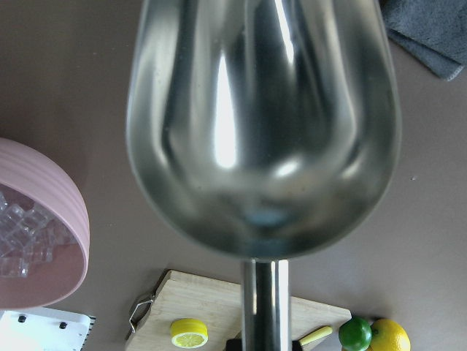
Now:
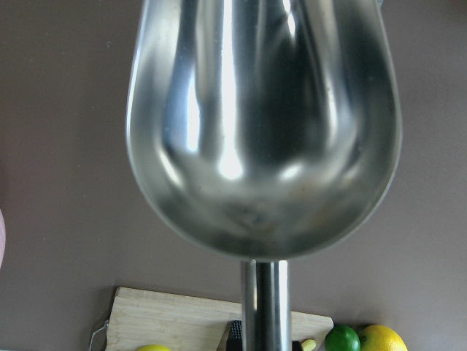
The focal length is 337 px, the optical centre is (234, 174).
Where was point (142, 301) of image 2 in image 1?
[190, 285]
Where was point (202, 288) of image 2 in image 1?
hidden
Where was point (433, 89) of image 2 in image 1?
out of view
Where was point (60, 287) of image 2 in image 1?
[116, 264]
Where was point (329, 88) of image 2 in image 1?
moved
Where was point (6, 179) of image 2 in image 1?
[87, 172]
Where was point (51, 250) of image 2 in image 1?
[115, 235]
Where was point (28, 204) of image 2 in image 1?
[103, 195]
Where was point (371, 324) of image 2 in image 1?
[382, 317]
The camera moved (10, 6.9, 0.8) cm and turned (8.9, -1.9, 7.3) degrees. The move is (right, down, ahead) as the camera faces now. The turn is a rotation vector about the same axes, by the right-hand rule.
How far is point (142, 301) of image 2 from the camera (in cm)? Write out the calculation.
Same point in image 1: (190, 285)
Lens distortion: small
With the camera's turn undone = (190, 285) rotated by (-8.9, 1.9, -7.3) degrees = (218, 351)
Disparity in x = 218 - 142 = 76 px
Pixels from centre = 218 - 234 = -16 px
Depth = (focal length * move right - pixels from centre * move ahead) / disparity = (337 * 10 - (-16) * 0.8) / 76 = (3370 - (-12.8)) / 76 = 3382.8 / 76 = 44.5 cm
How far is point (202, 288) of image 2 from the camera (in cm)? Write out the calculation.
Same point in image 1: hidden, so can't triangulate
Estimated depth ≈ 47.0 cm
